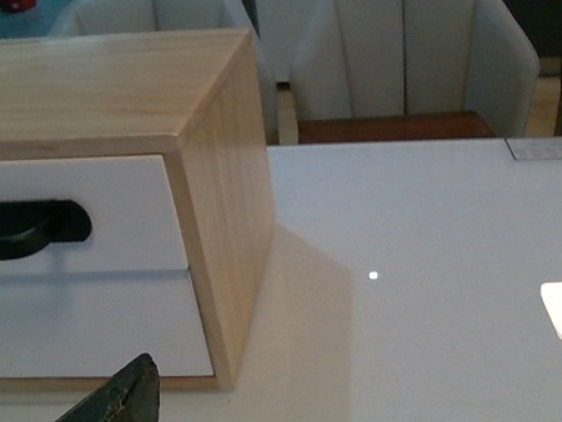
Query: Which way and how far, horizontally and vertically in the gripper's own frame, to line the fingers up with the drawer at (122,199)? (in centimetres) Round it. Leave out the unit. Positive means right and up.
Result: (-15, -8)
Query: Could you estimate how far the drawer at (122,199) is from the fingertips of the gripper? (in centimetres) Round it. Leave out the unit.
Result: 30
